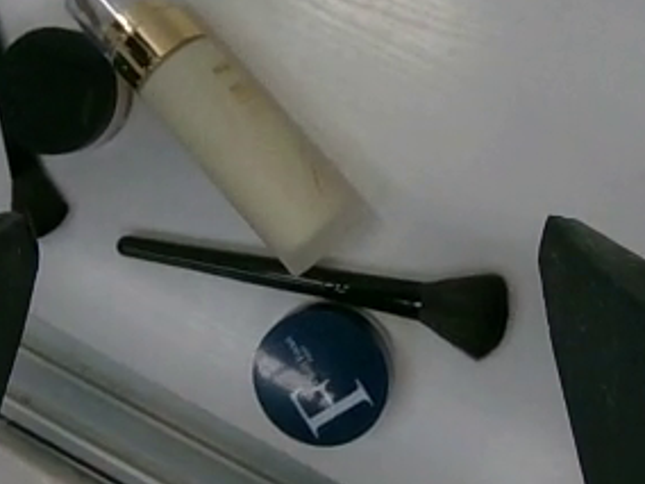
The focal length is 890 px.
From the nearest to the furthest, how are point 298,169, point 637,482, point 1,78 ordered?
point 637,482
point 298,169
point 1,78

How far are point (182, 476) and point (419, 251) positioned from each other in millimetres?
176

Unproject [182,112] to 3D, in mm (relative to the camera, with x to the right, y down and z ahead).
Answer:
(-63, -58, 397)

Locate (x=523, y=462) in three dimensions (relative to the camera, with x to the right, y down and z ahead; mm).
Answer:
(93, 100, 428)

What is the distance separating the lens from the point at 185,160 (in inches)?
17.28

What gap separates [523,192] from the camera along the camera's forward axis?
0.407 metres

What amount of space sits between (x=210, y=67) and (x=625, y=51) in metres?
0.185

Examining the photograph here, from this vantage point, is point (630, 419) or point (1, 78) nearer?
point (630, 419)

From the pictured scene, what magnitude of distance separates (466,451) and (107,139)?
229mm

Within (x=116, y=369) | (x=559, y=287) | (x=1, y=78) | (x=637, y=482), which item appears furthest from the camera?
(x=116, y=369)

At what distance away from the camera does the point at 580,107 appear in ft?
1.298

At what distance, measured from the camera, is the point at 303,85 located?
1.379 ft

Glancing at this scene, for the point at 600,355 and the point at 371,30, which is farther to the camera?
the point at 371,30

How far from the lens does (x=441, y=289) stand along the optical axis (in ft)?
1.363

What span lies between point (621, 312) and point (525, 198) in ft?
0.988

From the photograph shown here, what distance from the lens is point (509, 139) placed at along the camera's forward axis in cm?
40.4

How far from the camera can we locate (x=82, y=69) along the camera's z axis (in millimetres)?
415

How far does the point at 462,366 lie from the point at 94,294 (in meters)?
0.187

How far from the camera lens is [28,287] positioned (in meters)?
0.150

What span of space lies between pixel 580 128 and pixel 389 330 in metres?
0.129

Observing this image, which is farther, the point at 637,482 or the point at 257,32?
the point at 257,32

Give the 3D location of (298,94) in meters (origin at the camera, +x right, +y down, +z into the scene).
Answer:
(-0.012, -0.071, 0.422)

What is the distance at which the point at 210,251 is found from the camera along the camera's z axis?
43.9 centimetres
